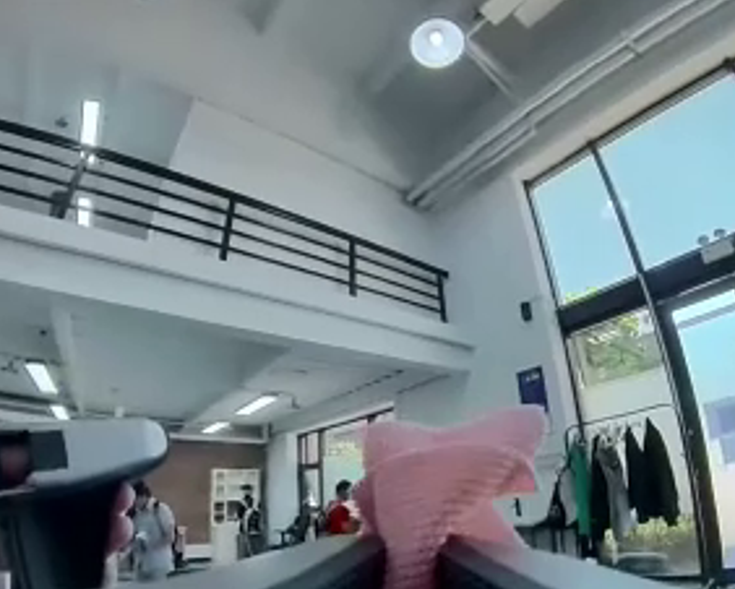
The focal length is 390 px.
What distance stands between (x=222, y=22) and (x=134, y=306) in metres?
3.880

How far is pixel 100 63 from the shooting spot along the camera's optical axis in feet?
12.579

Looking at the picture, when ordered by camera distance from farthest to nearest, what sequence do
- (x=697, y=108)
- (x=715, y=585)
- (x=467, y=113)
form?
(x=467, y=113) > (x=697, y=108) > (x=715, y=585)

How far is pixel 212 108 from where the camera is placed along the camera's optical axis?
13.332 feet

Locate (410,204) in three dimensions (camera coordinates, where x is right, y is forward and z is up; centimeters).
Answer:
(57.1, 529.2, 123.0)

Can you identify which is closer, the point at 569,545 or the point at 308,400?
the point at 569,545

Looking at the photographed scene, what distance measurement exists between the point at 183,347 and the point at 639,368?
4.502 meters

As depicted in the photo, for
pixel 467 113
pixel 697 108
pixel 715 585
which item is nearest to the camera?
pixel 715 585

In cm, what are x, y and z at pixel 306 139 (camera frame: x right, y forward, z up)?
(-73.6, 457.8, 184.2)

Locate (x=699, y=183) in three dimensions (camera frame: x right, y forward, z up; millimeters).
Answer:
(3037, 2897, 1134)

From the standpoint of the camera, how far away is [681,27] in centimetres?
279.1

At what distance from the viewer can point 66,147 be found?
9.175 feet

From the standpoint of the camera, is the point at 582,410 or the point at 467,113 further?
the point at 467,113

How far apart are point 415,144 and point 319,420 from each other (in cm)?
459.5

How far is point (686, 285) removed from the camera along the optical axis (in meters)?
2.794

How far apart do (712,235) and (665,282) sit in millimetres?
603

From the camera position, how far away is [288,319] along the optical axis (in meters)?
3.190

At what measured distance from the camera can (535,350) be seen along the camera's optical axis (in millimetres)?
3675

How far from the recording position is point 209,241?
3197 mm

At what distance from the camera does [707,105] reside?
2941mm

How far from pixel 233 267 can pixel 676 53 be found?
182.57 inches

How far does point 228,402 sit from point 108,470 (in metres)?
5.602

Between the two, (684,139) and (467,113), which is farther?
(467,113)
